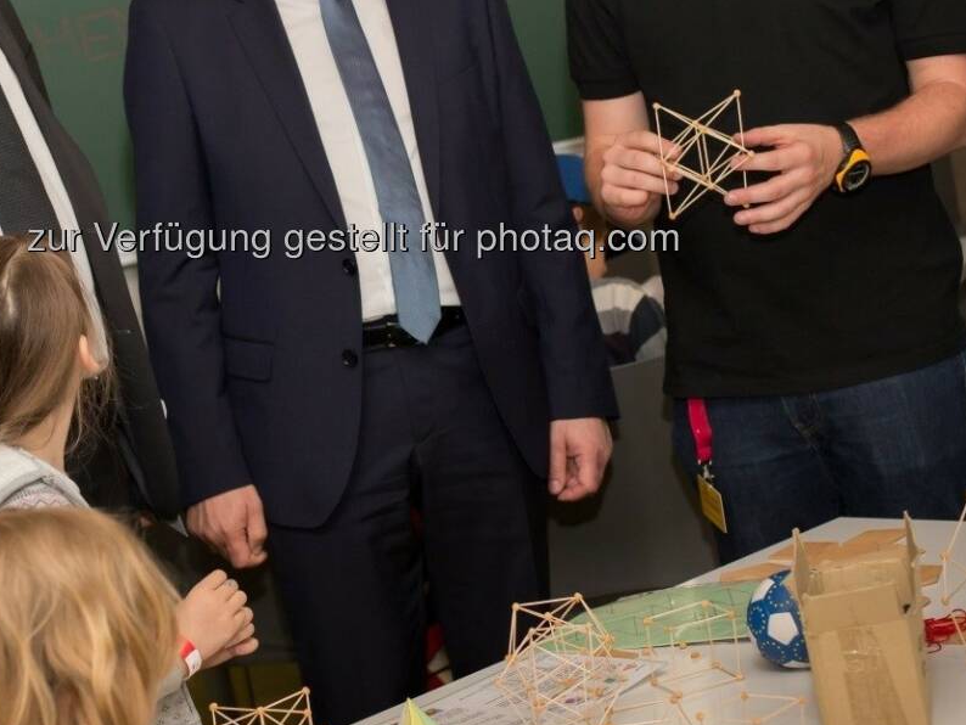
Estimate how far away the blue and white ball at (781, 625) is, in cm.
198.8
